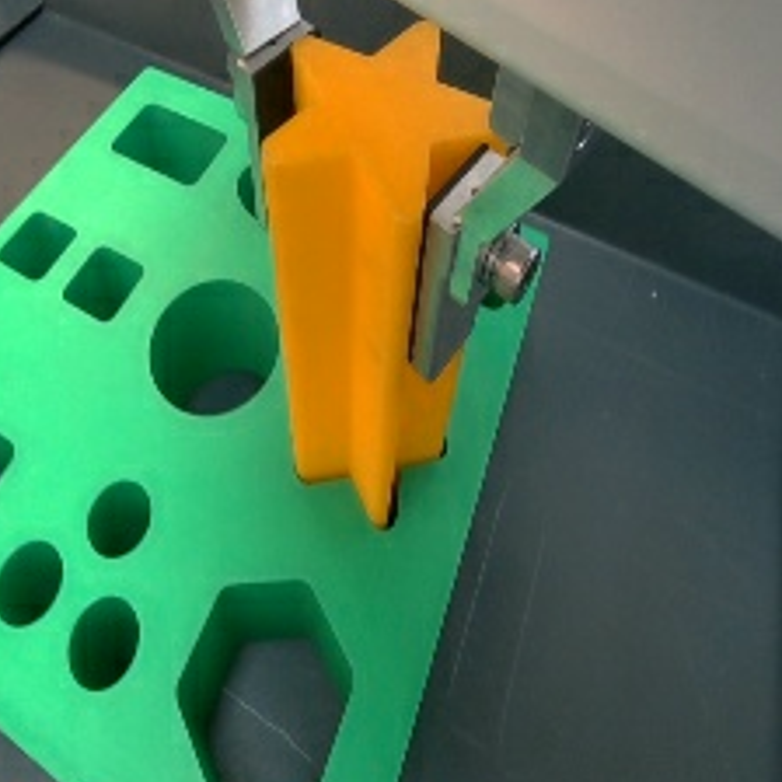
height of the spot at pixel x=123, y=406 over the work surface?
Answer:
About 4.9 centimeters
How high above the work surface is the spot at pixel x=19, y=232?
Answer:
About 4.8 centimeters
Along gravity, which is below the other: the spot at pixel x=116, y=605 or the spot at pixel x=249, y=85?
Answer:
The spot at pixel x=116, y=605
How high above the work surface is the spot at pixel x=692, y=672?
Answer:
About 0.0 centimeters
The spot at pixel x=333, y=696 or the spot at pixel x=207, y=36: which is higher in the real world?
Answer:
The spot at pixel x=207, y=36
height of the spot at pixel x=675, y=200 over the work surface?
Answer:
About 3.1 centimeters
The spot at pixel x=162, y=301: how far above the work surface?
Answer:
About 4.9 centimeters
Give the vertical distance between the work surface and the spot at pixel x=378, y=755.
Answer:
About 5.1 centimeters
